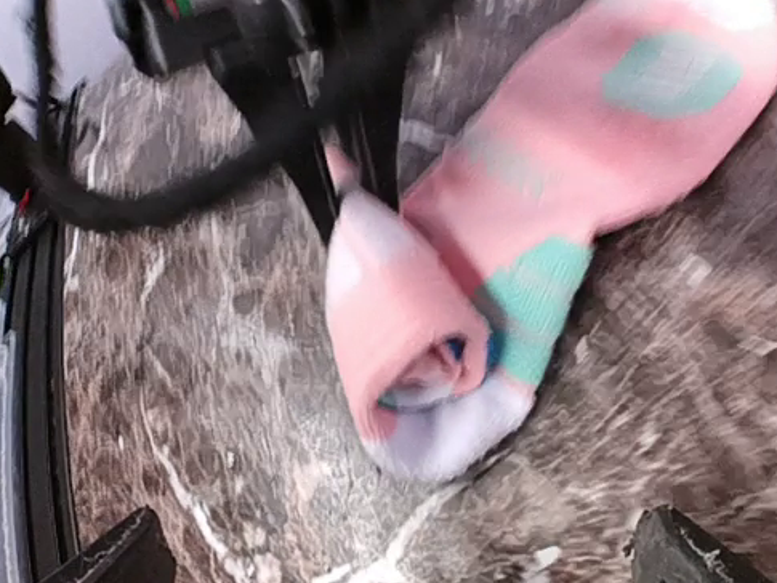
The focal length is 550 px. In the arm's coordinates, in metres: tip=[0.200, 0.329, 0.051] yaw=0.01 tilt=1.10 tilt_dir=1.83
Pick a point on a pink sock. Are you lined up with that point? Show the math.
Pink sock: at (625, 108)
Spot straight below the gripper: (481, 561)
Gap right in the image ~ 0.066 m
Gap up in the image ~ 0.131 m
Image right, in the arm's axes = (cos(yaw), sin(yaw)) = (cos(0.01), sin(0.01)) = (1.000, 0.010)
Image up, in the arm's axes = (-sin(yaw), cos(yaw)) = (-0.010, 1.000)
Move = gap right * image right + gap up * image up = 0.066 * (1.000, 0.010) + 0.131 * (-0.010, 1.000) = (0.065, 0.132) m
Target = tip + move = (0.200, 0.329) + (0.065, 0.132) = (0.265, 0.461) m
Length of the move = sqrt(0.065**2 + 0.132**2) = 0.147 m
Lined up (within 0.02 m)? 0.147 >= 0.02, so no
